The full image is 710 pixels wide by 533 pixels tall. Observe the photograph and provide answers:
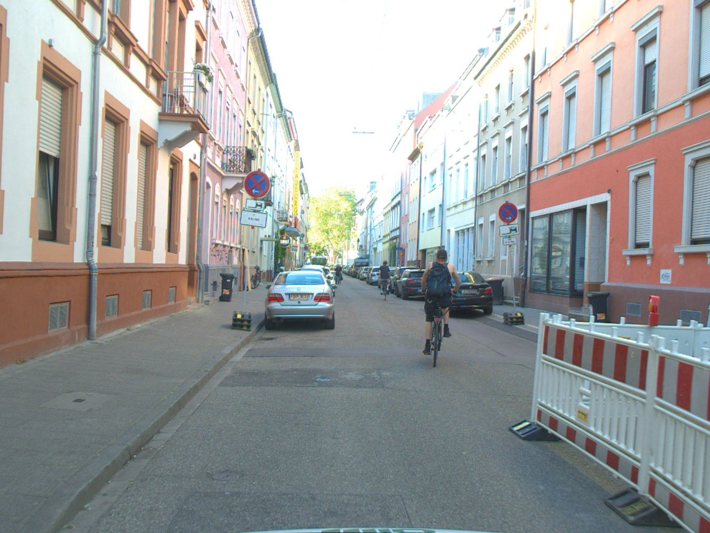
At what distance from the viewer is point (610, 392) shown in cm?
548

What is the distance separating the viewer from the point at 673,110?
17067 millimetres

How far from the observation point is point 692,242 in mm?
16144

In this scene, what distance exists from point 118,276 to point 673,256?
485 inches

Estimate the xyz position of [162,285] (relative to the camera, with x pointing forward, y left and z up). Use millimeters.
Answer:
(16636, 4497, -423)

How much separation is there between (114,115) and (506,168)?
22.8 meters

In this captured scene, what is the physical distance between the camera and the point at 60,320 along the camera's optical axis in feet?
33.6

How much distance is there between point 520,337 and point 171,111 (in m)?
9.95

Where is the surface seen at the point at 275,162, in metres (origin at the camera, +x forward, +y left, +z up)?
(52.44, 5.85, 7.25)

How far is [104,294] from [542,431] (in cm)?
833

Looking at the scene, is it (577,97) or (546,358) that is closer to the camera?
(546,358)

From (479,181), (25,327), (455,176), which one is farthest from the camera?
(455,176)

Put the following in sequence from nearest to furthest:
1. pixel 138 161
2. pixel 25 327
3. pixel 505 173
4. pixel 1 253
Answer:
pixel 1 253 < pixel 25 327 < pixel 138 161 < pixel 505 173

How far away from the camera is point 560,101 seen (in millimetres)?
25337

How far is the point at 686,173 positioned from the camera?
16347 mm

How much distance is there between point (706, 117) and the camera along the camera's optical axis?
15560mm

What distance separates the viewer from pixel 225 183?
86.2 ft

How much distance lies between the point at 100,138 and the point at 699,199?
12581 mm

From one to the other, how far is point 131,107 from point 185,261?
6.56 m

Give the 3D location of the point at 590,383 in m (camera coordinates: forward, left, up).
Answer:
(5.85, -1.91, -0.90)

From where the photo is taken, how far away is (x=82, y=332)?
11.1m

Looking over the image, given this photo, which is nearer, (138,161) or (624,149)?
(138,161)

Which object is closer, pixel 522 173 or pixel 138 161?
pixel 138 161
